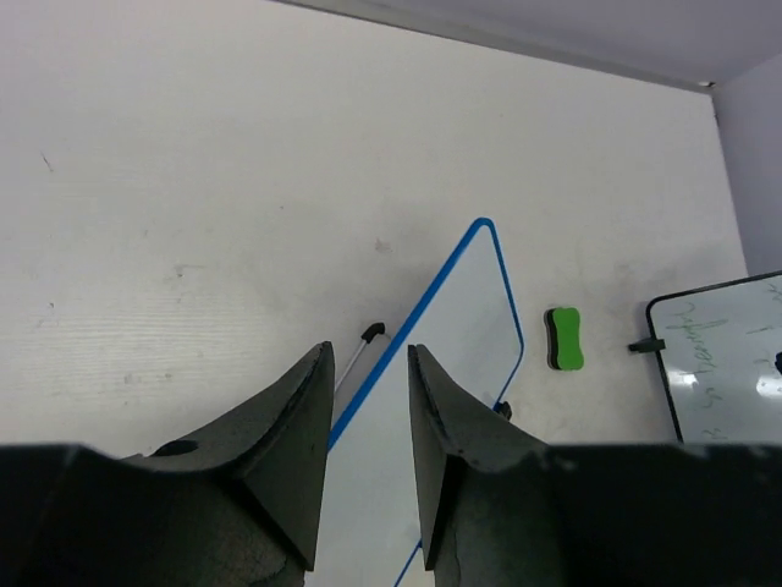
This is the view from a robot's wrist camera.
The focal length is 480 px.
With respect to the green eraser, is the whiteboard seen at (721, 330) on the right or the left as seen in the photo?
Right
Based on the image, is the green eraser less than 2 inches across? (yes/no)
Yes
